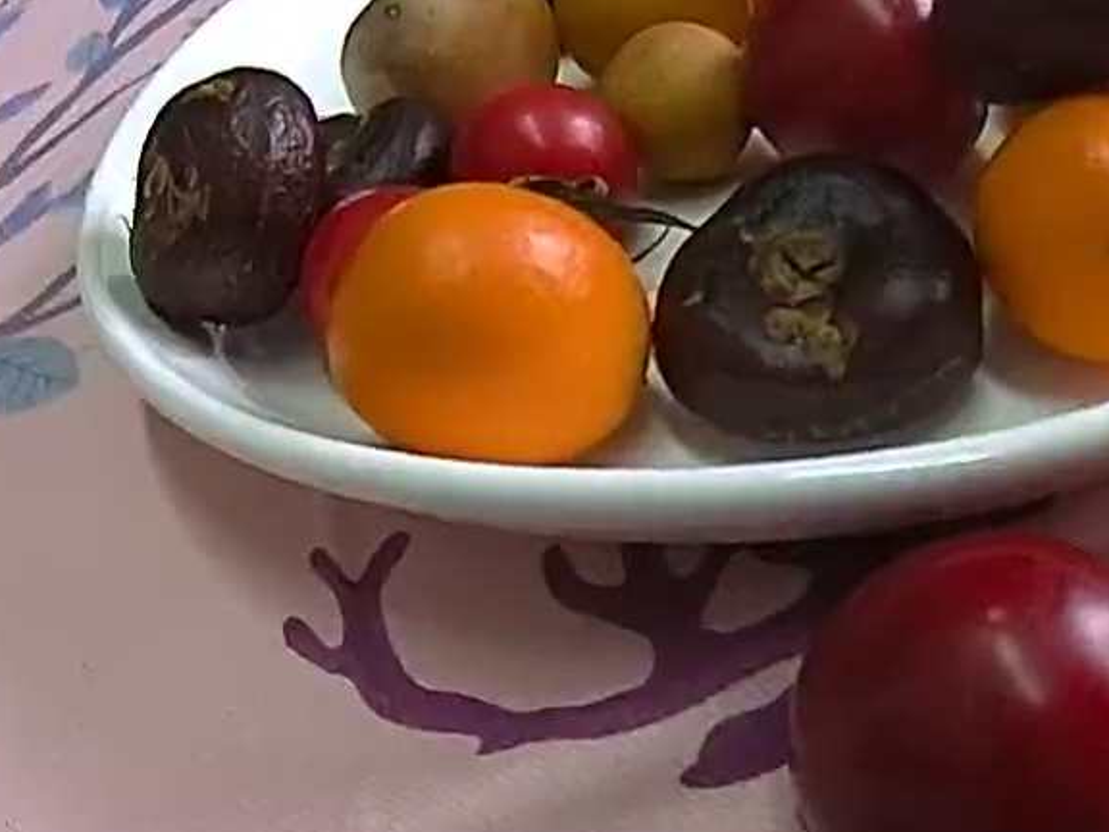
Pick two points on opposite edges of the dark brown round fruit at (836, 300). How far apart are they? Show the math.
Actual span ≈ 4.1 cm
Opposite edges: (657, 300), (982, 300)
Apparent span = 982 − 657 = 325 px
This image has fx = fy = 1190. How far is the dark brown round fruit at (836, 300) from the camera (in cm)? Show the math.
Depth = focal length × actual span / apparent span = 1190 × 4.1 / 325 = 15.0 cm
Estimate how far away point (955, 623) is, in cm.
10.2
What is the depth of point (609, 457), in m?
0.153
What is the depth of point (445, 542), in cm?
16.7
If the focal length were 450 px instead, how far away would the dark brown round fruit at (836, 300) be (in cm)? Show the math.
Depth = focal length × actual span / apparent span = 450 × 4.1 / 325 = 5.7 cm
